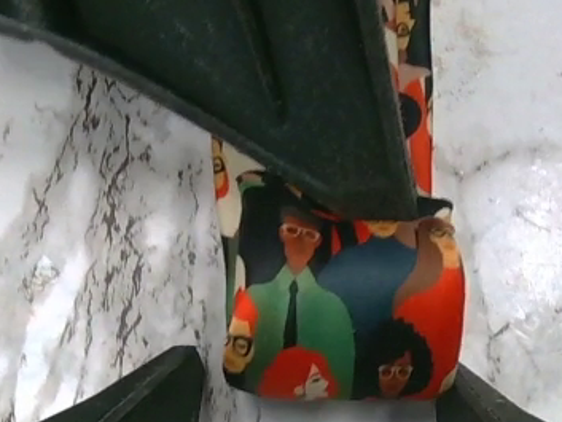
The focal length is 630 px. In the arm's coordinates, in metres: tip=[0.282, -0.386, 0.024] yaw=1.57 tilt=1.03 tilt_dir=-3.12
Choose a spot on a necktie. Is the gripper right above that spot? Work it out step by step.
Necktie: at (293, 289)
Spot straight below the gripper: (305, 379)
Offset right in the picture ≈ 0.000 m
Offset up in the picture ≈ 0.016 m
Picture right, in the arm's axes = (cos(yaw), sin(yaw)) = (cos(1.57), sin(1.57)) = (0.001, 1.000)
Picture up, in the arm's axes = (-sin(yaw), cos(yaw)) = (-1.000, 0.001)
Move = offset right * picture right + offset up * picture up = 0.000 * (0.001, 1.000) + 0.016 * (-1.000, 0.001) = (-0.016, 0.000) m
Goal = tip + move = (0.282, -0.386) + (-0.016, 0.000) = (0.266, -0.386) m
Distance to move = sqrt((-0.016)^2 + 0.000^2) = 0.016 m
Lined up (within 0.02 m)? 0.016 < 0.02, so yes
